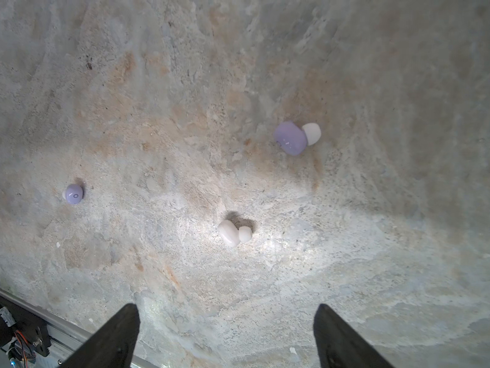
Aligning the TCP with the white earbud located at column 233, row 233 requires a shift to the right.
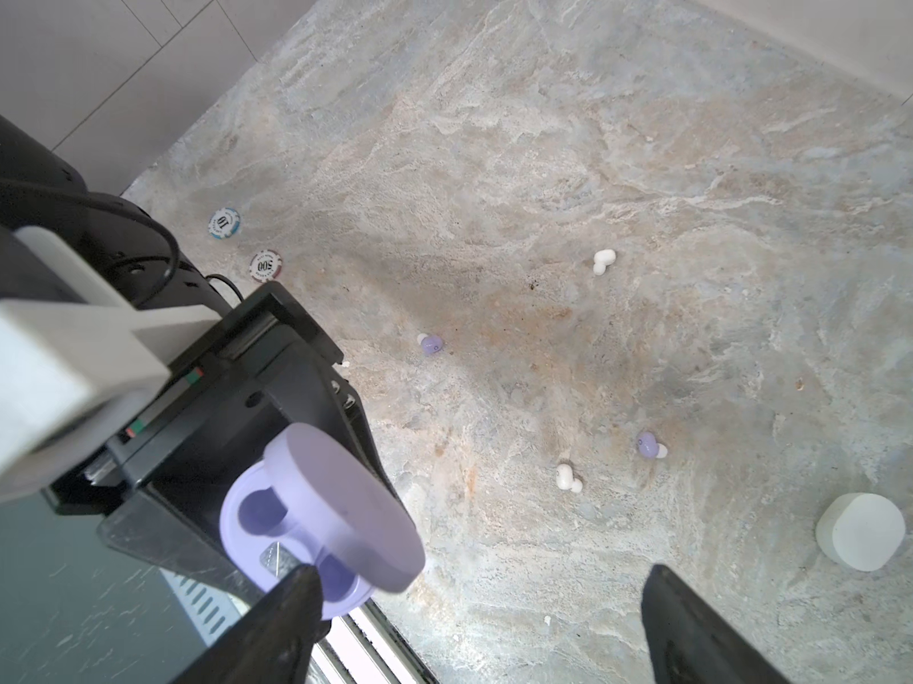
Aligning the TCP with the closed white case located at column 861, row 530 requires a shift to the right.
